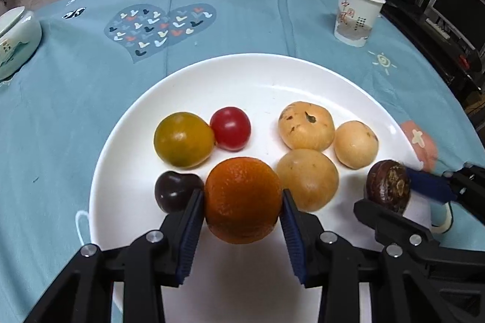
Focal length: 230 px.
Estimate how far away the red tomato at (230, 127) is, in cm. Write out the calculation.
Real size ≈ 3.3 cm
Opposite edges: (224, 107), (238, 150)
Apparent size = √((238 − 224)² + (150 − 107)²) = 45 px
Distance = focal length × real size / apparent size = 230 × 3.3 / 45 = 16.9 cm
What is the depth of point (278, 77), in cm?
20.2
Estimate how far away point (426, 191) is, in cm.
11.4
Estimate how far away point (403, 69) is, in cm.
26.0
